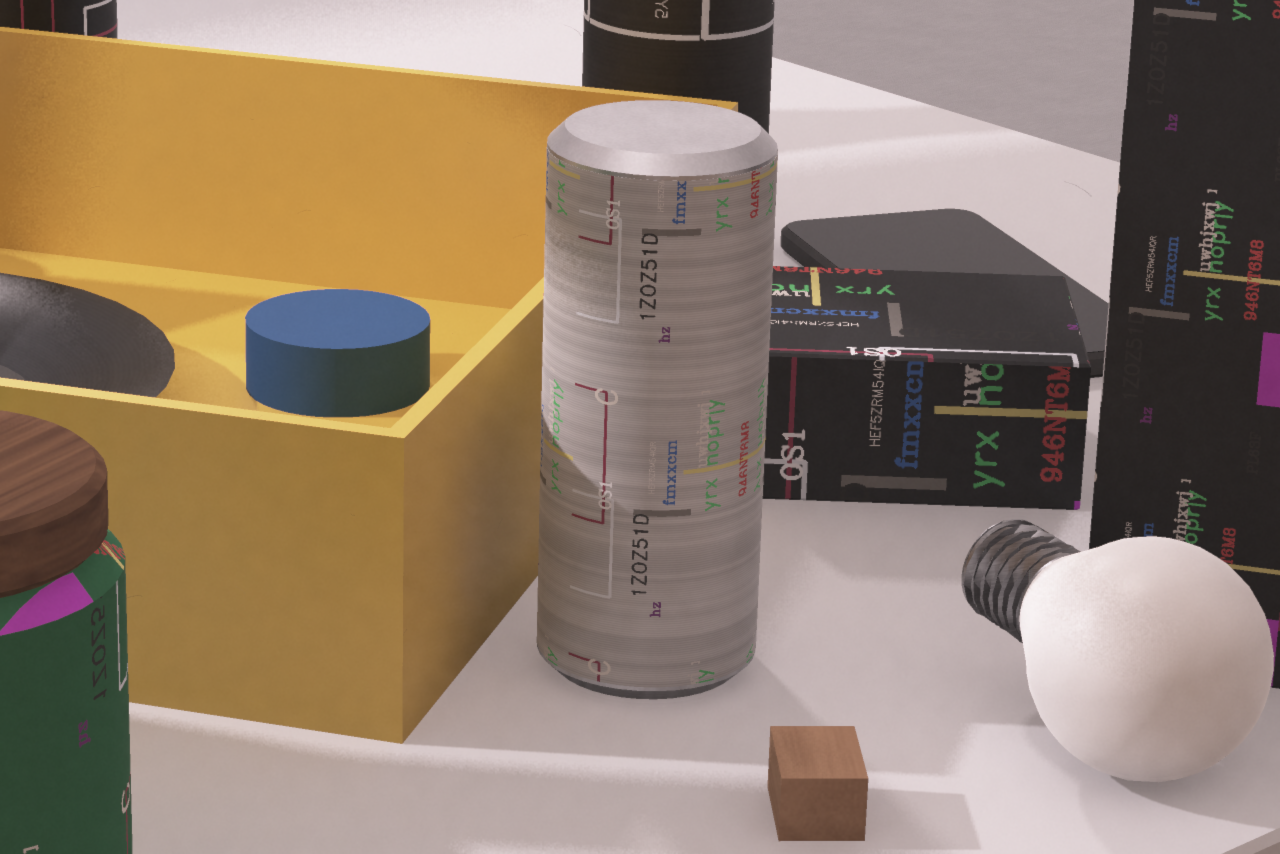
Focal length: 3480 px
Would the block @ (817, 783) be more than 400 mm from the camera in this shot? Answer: Yes.
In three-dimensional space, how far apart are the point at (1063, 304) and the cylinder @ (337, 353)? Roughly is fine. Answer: ~204 mm
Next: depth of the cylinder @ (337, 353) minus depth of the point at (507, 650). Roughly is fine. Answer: Roughly 132 mm.
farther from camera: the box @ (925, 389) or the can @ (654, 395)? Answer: Probably the box.
